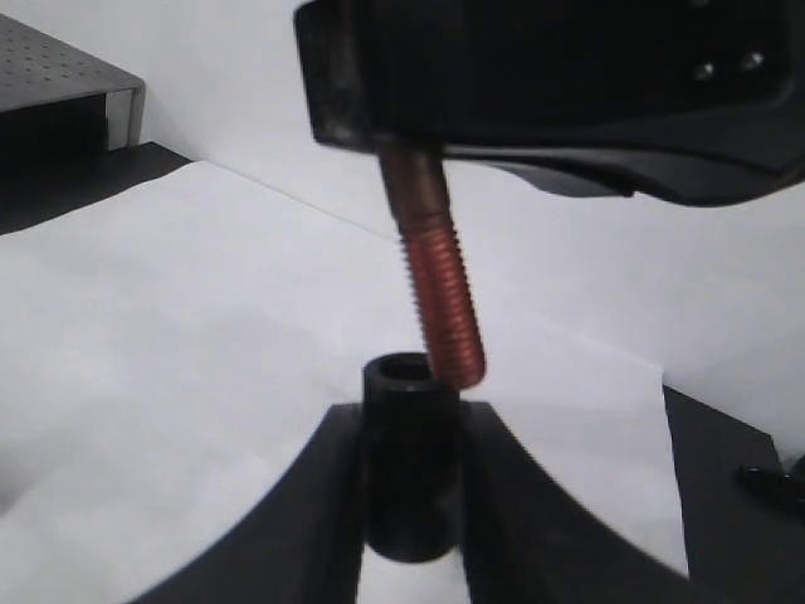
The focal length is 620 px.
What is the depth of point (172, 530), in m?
0.345
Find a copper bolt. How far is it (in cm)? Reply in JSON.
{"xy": [440, 303], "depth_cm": 10.3}
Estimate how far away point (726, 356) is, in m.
0.617
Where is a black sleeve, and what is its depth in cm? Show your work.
Location: (409, 467)
Edges: (410, 352), (410, 563)
Apparent size = 563 - 352 = 211 px
Actual size ≈ 3.7 cm
Depth = focal length · actual size / apparent size = 620 · 3.7 / 211 = 10.9 cm
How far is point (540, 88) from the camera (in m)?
0.090
